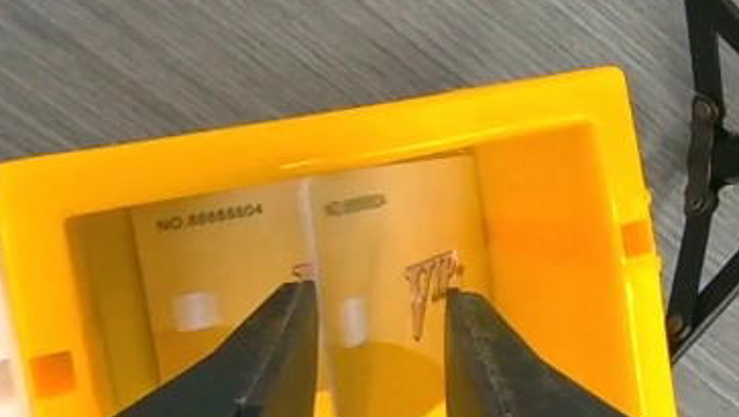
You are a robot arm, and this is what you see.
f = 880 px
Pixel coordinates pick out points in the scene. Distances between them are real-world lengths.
point-to-point distance point (707, 186)–point (591, 226): 3.4 inches
point-to-point distance point (202, 169)–point (522, 267): 3.7 inches
point-to-point distance point (127, 257)–point (597, 200): 4.0 inches
point (522, 267) range from camera: 8.5 inches
farther of point (202, 169) and point (707, 186): Point (707, 186)
